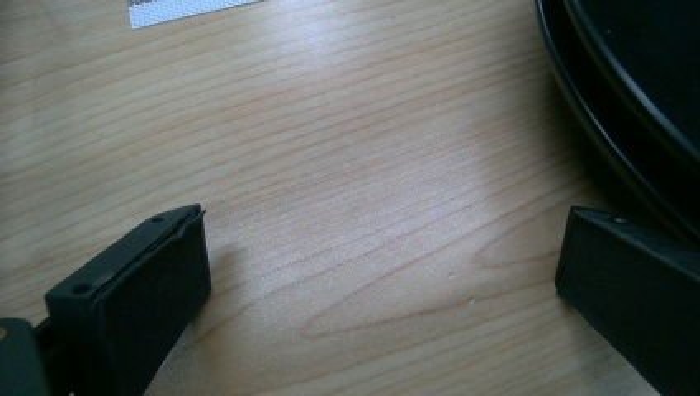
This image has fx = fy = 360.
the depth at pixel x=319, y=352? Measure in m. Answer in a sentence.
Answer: The range from the camera to pixel x=319, y=352 is 0.089 m.
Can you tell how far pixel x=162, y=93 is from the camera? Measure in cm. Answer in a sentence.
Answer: The depth of pixel x=162, y=93 is 12.6 cm.
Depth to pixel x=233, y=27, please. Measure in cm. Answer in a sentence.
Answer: Pixel x=233, y=27 sits 14.1 cm from the camera.
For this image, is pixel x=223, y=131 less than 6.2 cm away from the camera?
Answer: No.
